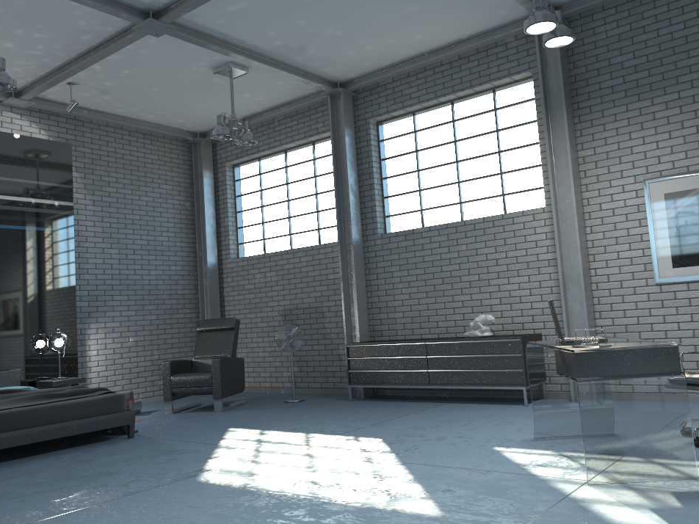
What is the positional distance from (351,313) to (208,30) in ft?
12.1

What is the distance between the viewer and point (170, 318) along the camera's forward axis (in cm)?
960

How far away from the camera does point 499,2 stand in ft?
21.2

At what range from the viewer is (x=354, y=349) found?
7762mm

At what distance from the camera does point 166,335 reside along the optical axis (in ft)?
31.2

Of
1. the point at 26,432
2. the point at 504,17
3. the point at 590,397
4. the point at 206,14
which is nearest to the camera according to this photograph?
the point at 590,397

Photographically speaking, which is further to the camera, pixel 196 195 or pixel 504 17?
pixel 196 195

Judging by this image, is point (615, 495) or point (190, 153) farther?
point (190, 153)

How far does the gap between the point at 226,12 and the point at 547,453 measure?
486 cm

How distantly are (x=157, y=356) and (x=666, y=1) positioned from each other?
763cm

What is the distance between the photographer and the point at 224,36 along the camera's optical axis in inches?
267

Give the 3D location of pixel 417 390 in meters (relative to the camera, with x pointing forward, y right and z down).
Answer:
(7.81, 0.81, 1.53)

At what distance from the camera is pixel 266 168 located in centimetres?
981

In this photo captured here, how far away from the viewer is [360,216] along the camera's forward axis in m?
8.41

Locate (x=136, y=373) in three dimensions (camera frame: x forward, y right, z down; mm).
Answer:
(9065, -2947, 1542)

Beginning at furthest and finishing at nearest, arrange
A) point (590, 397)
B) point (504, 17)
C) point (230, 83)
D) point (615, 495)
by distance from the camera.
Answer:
1. point (230, 83)
2. point (504, 17)
3. point (590, 397)
4. point (615, 495)

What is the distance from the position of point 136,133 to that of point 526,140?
558 centimetres

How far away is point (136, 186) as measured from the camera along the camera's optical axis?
9.38m

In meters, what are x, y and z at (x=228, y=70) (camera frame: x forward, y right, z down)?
(7.56, -1.40, -2.23)

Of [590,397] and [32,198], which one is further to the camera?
[32,198]

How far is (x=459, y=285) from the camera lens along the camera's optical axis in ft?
24.6

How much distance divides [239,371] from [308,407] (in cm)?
119

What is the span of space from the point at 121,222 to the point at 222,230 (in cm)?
156
